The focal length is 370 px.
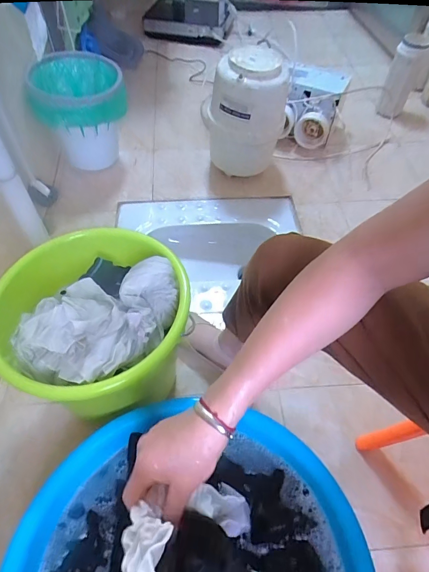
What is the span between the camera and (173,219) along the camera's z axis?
1.135m

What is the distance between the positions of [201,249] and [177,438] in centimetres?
87.2

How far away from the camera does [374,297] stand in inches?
14.48

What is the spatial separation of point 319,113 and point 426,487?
3.695 feet

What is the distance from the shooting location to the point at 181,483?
34.5cm

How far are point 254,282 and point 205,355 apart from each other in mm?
408

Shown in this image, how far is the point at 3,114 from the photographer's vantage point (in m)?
0.975

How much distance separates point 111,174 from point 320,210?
68.5cm

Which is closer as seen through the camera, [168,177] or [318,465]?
[318,465]

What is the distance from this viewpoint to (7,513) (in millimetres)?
667

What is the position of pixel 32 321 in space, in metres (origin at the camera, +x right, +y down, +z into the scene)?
(-0.271, 0.053, 0.545)

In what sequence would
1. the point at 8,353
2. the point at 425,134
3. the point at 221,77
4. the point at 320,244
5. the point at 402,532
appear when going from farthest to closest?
1. the point at 425,134
2. the point at 221,77
3. the point at 402,532
4. the point at 8,353
5. the point at 320,244

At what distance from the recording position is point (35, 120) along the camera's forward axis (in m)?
1.026

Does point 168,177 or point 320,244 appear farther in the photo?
point 168,177

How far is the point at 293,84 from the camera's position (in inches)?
48.22

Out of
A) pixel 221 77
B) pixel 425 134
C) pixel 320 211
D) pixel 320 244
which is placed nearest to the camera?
pixel 320 244

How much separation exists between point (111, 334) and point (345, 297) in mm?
361

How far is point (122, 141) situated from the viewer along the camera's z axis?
1.277 metres

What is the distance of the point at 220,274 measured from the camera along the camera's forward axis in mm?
1217

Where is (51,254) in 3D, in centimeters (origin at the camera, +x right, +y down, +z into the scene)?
(-30.4, -5.9, 68.6)

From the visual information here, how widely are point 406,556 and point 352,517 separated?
0.644 feet

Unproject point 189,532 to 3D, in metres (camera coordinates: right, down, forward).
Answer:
(-0.026, 0.256, 0.381)
